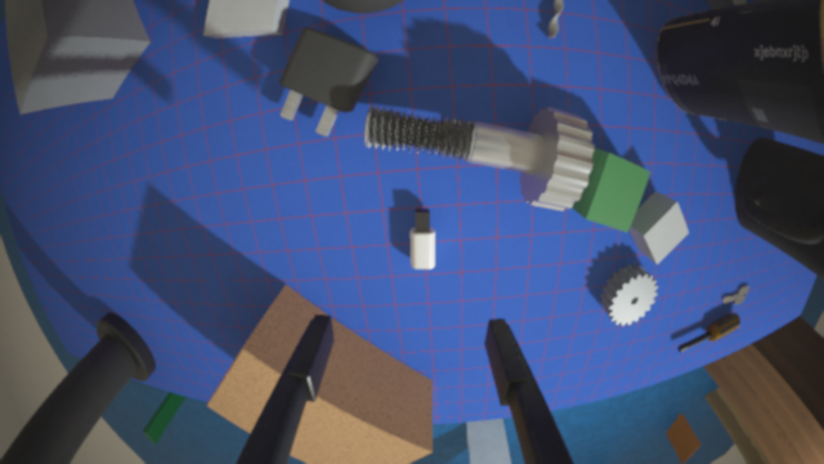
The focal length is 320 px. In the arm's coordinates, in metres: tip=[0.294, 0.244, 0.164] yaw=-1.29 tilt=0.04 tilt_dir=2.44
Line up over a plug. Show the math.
Plug: pixel (422, 240)
Going straight down, the gripper lands at: (415, 248)
Gap right in the picture ≈ 0.005 m
Gap up in the picture ≈ 0.005 m
Picture right, in the arm's axes = (cos(yaw), sin(yaw)) = (cos(-1.29), sin(-1.29)) = (0.277, -0.961)
Picture up, in the arm's axes = (-sin(yaw), cos(yaw)) = (0.961, 0.277)
Move = gap right × picture right + gap up × picture up = 0.005 × (0.277, -0.961) + 0.005 × (0.961, 0.277) = (0.006, -0.003) m
Target = tip + move = (0.294, 0.244) + (0.006, -0.003) = (0.300, 0.241) m
Distance to move = √(0.006² + (-0.003)²) = 0.007 m
Lined up already (within 0.02 m)? 0.007 < 0.02, so yes
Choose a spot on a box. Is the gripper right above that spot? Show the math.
Box: pixel (352, 397)
Going straight down, the gripper lands at: (415, 248)
Gap right in the picture ≈ -0.033 m
Gap up in the picture ≈ -0.079 m
Picture right, in the arm's axes = (cos(yaw), sin(yaw)) = (cos(-1.29), sin(-1.29)) = (0.277, -0.961)
Picture up, in the arm's axes = (-sin(yaw), cos(yaw)) = (0.961, 0.277)
Move = gap right × picture right + gap up × picture up = -0.033 × (0.277, -0.961) + (-0.079) × (0.961, 0.277) = (-0.085, 0.010) m
Target = tip + move = (0.294, 0.244) + (-0.085, 0.010) = (0.209, 0.254) m
Distance to move = √((-0.085)² + 0.010²) = 0.086 m
Lined up (within 0.02 m)? 0.086 ≥ 0.02, so no
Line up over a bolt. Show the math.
Bolt: pixel (501, 147)
Going straight down, the gripper lands at: (415, 248)
Gap right in the picture ≈ 0.037 m
Gap up in the picture ≈ 0.060 m
Picture right, in the arm's axes = (cos(yaw), sin(yaw)) = (cos(-1.29), sin(-1.29)) = (0.277, -0.961)
Picture up, in the arm's axes = (-sin(yaw), cos(yaw)) = (0.961, 0.277)
Move = gap right × picture right + gap up × picture up = 0.037 × (0.277, -0.961) + 0.060 × (0.961, 0.277) = (0.068, -0.019) m
Target = tip + move = (0.294, 0.244) + (0.068, -0.019) = (0.362, 0.225) m
Distance to move = √(0.068² + (-0.019)²) = 0.071 m
Lined up already (within 0.02 m)? 0.071 ≥ 0.02, so no
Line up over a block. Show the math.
Block: pixel (612, 191)
Going straight down, the gripper lands at: (415, 248)
Gap right in the picture ≈ 0.101 m
Gap up in the picture ≈ 0.044 m
Picture right, in the arm's axes = (cos(yaw), sin(yaw)) = (cos(-1.29), sin(-1.29)) = (0.277, -0.961)
Picture up, in the arm's axes = (-sin(yaw), cos(yaw)) = (0.961, 0.277)
Move = gap right × picture right + gap up × picture up = 0.101 × (0.277, -0.961) + 0.044 × (0.961, 0.277) = (0.070, -0.085) m
Target = tip + move = (0.294, 0.244) + (0.070, -0.085) = (0.364, 0.159) m
Distance to move = √(0.070² + (-0.085)²) = 0.110 m
Lined up already (within 0.02 m)? 0.110 ≥ 0.02, so no
